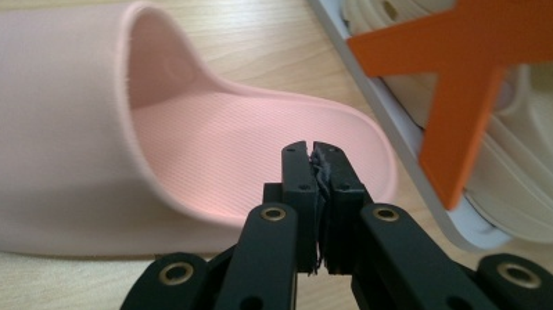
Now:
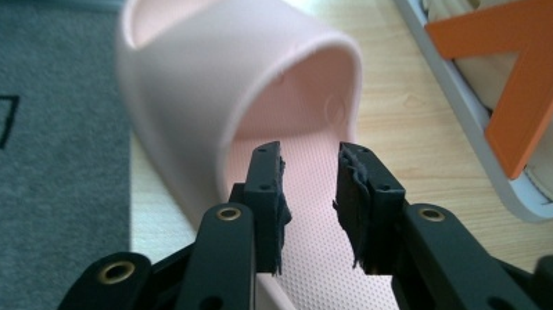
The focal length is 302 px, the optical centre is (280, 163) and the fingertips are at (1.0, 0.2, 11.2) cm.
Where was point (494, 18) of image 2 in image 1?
[411, 34]
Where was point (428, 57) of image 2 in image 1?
[354, 74]
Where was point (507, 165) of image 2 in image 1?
[443, 194]
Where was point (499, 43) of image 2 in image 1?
[418, 63]
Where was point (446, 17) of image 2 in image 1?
[367, 30]
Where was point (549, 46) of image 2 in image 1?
[464, 69]
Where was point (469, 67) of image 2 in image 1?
[396, 84]
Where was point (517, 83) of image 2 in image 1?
[441, 108]
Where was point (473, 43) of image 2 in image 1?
[394, 61]
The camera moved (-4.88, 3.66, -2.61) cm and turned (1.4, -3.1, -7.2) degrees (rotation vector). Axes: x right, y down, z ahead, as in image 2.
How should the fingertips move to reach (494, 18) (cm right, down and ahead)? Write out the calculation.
In image 1: (411, 34)
Lens distortion: small
Without the rotation = (411, 34) rotated by (-1.4, 3.1, 7.2) degrees = (445, 58)
Parallax in x = 445 - 494 = -49 px
Pixels from centre = 445 - 280 = 165 px
Depth = (focal length * move right - pixels from centre * move ahead) / parallax = (302 * (-4.88) - 165 * (-2.61)) / (-49) = (-1473.76 - (-430.65)) / (-49) = -1043.11 / (-49) = 21.3 cm
Right of the camera ~ 15.3 cm
Down from the camera ~ -10.3 cm
From the fingertips = (right, down, depth) - fingertips = (15.3, -10.3, 21.3) - (1.0, 0.2, 11.2) = (14.3, -10.5, 10.1) cm
Between the fingers? no
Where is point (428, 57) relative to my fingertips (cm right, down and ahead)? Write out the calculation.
In image 1: (354, 74)
Lens distortion: small
Without the rotation = (354, 74) rotated by (-1.4, 3.1, 7.2) degrees = (381, 92)
Parallax in x = 381 - 428 = -47 px
Pixels from centre = 381 - 280 = 101 px
Depth = (focal length * move right - pixels from centre * move ahead) / parallax = (302 * (-4.88) - 101 * (-2.61)) / (-47) = (-1473.76 - (-263.61)) / (-47) = -1210.15 / (-47) = 25.7 cm
Right of the camera ~ 12.8 cm
Down from the camera ~ -9.1 cm
From the fingertips = (right, down, depth) - fingertips = (12.8, -9.1, 25.7) - (1.0, 0.2, 11.2) = (11.8, -9.3, 14.5) cm
Between the fingers? no
